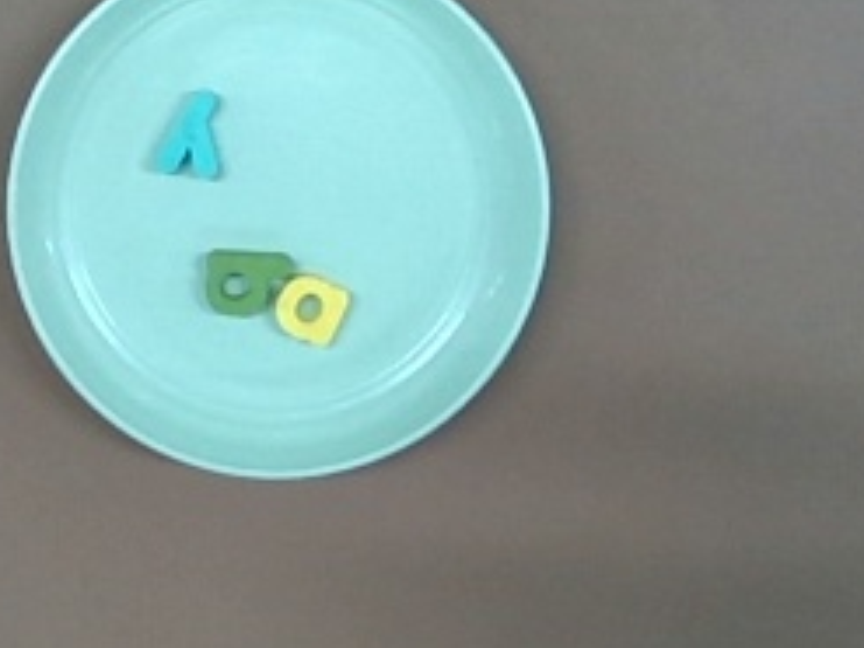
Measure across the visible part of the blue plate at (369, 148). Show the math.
True size ≈ 19.8 cm
Opposite edges: (8, 208), (547, 208)
Size in pixels = 547 - 8 = 539 px
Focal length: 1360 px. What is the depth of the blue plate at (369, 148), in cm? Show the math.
Distance from the camera = focal length · true size / size in pixels = 1360 · 19.8 / 539 = 50.0 cm
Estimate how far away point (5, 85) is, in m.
0.511
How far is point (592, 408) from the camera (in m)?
0.533
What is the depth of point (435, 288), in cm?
51.8
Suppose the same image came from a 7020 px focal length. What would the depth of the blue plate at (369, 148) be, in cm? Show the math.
Distance from the camera = focal length · true size / size in pixels = 7020 · 19.8 / 539 = 257.9 cm
